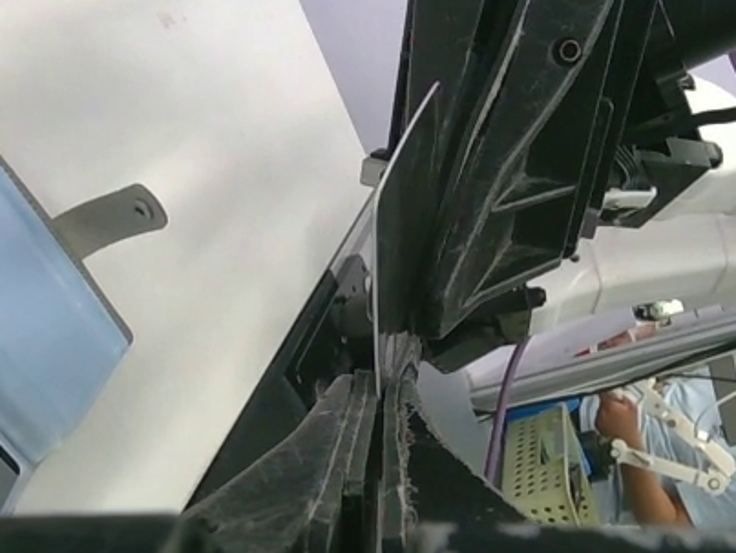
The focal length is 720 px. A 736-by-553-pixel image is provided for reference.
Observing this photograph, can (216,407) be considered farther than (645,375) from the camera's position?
No

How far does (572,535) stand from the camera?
0.03 meters

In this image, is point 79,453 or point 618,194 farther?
point 618,194

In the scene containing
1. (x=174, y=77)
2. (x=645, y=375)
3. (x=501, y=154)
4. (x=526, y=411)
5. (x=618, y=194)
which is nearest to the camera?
(x=501, y=154)

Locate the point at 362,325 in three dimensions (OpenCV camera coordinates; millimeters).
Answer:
(-3, 37, 529)

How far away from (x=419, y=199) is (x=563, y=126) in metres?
0.06

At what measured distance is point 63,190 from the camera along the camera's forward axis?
32.4cm

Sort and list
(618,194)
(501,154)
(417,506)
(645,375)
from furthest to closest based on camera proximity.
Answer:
1. (645,375)
2. (618,194)
3. (501,154)
4. (417,506)

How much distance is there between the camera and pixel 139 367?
33.5cm

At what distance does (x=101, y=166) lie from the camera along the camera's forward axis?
0.35 meters

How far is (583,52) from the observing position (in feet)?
0.60

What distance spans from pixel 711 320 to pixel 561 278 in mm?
356

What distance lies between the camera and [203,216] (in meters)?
0.43

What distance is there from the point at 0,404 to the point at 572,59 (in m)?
0.22

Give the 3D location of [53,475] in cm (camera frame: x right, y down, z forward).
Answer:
(-11.8, 7.5, 27.1)

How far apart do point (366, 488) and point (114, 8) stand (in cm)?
39.0

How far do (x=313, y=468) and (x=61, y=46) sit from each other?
32.7 centimetres

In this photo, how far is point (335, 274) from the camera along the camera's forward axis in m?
0.59

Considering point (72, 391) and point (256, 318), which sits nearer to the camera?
point (72, 391)

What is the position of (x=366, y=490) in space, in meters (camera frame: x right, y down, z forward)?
(0.000, 0.026, 0.086)

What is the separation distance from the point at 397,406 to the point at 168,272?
284mm

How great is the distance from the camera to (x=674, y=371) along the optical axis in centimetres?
76.8

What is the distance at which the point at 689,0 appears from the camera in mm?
251
